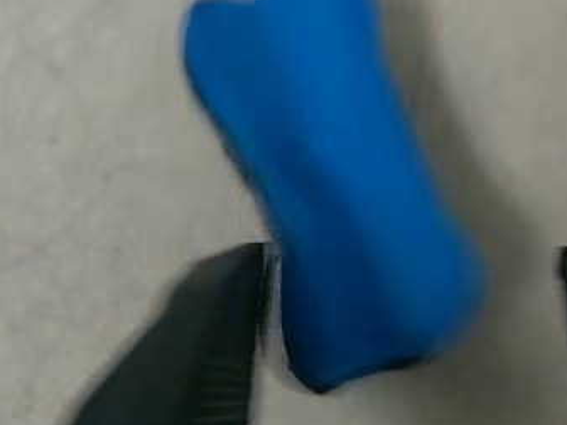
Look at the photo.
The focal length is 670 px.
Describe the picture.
A blurry close-up shows a blue, chunky object on a plain greyish surface, with a dark gripper finger at the lower left and a sliver of something dark at the right edge.
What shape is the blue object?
It is elongated with rounded corners, narrower in the middle and wider at the ends.
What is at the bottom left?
It is a blurry dark finger or jaw, most likely part of the gripper.
Distance of the spot at (x=292, y=258) from the lens? A rough figure will do. Reply in plain English.
Approximately 4 inches.
Estimate the camera's range to the spot at (x=16, y=66). A rough figure will do. Reply in plain English.
The camera is 6 inches from the spot at (x=16, y=66).
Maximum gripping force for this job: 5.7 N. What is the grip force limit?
The maximum gripping force is 5.7 N.
